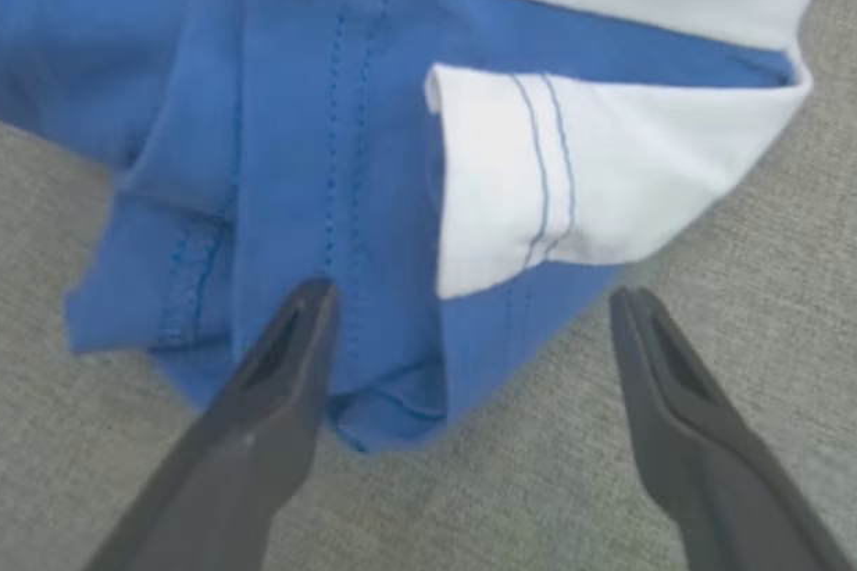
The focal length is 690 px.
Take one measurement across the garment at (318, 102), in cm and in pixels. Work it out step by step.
Real span: about 12.9 cm
Endpoints: (29, 131), (799, 55)
Span in the image = sqrt((799 - 29)^2 + (131 - 55)^2) = 774 px
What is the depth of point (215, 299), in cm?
11.0
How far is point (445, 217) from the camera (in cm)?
9.4
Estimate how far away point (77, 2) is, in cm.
9.7
